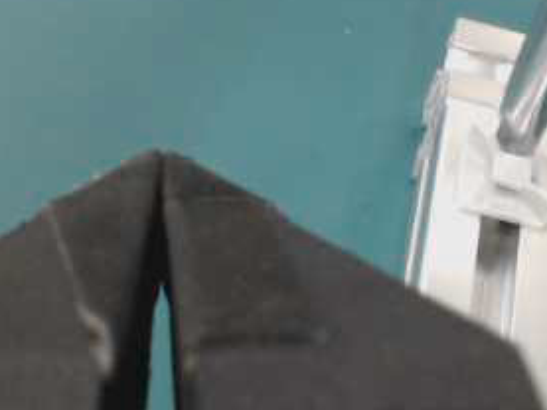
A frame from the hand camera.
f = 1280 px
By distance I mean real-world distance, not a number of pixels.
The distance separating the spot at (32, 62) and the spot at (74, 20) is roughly 0.019 m.
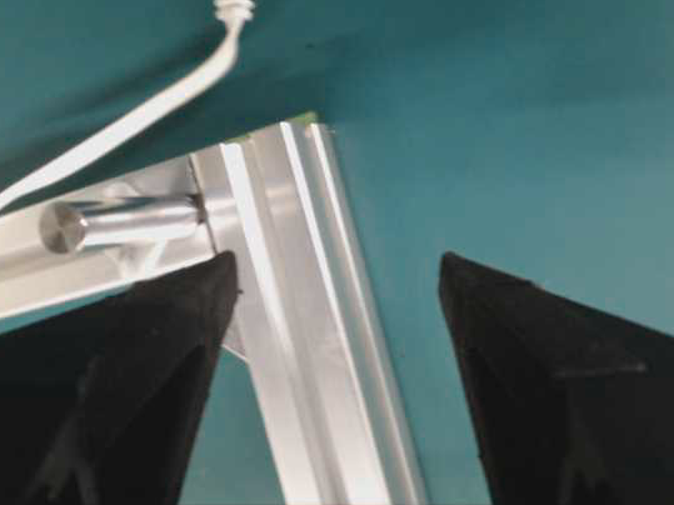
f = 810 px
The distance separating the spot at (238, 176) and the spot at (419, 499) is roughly 0.106 m.
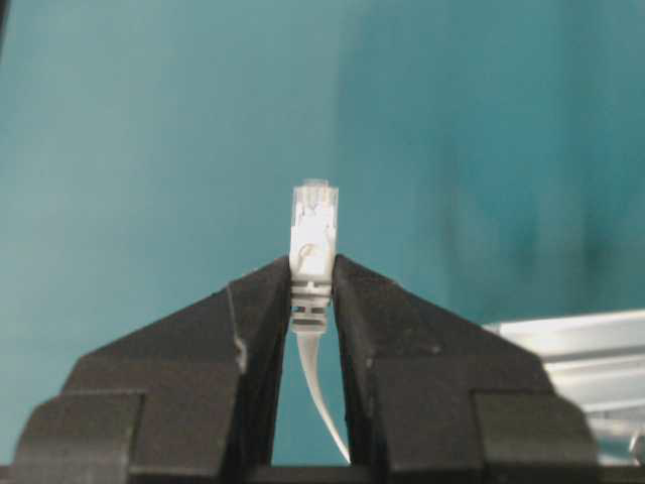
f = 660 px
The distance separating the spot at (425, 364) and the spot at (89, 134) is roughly 0.192 m.
